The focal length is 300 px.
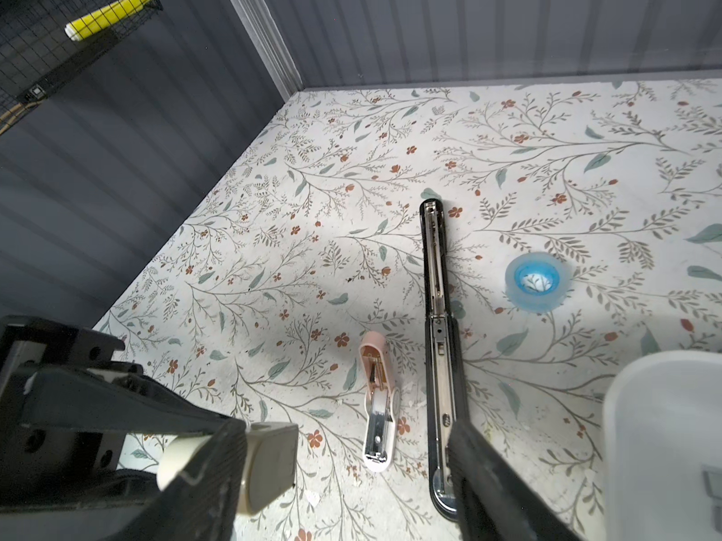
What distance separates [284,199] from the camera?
51.9 cm

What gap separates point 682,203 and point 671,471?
22.3 cm

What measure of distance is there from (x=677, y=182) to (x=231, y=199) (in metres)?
0.62

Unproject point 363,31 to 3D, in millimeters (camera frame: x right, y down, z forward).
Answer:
(4, -424, 565)

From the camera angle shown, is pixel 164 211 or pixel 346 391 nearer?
pixel 346 391

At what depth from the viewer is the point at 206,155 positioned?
65.3 centimetres

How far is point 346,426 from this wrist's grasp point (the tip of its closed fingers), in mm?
223

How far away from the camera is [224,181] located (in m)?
0.63

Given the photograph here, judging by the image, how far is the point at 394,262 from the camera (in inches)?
14.78

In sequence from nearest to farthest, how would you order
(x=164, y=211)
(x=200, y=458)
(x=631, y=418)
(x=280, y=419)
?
(x=200, y=458) < (x=631, y=418) < (x=280, y=419) < (x=164, y=211)

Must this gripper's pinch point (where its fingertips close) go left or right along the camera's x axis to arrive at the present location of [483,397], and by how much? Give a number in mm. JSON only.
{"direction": "right", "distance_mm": 111}

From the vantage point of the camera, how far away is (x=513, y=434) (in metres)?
0.25

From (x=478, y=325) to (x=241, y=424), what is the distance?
0.26 metres

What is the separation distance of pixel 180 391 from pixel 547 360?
0.42 m

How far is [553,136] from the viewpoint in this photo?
0.39 meters

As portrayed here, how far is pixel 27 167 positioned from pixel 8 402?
0.54 m

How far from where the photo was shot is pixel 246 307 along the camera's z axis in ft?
1.39

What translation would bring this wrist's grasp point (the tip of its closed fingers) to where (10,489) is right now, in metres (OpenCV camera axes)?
(-0.126, 0.029, 0.014)

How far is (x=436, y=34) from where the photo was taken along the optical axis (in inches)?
19.89

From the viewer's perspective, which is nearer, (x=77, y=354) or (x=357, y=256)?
(x=77, y=354)

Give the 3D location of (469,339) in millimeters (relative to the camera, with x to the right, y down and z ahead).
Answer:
(104, 62, 300)

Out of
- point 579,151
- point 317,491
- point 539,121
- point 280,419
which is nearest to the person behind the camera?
point 317,491

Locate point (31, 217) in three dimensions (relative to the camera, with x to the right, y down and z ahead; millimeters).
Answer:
(-530, -80, 460)

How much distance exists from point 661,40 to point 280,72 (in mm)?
687

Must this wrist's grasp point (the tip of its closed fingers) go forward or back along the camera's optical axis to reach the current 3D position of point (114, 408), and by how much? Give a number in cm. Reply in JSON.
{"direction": "forward", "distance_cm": 2.5}

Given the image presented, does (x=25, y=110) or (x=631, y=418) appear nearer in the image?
(x=631, y=418)

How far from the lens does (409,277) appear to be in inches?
14.09
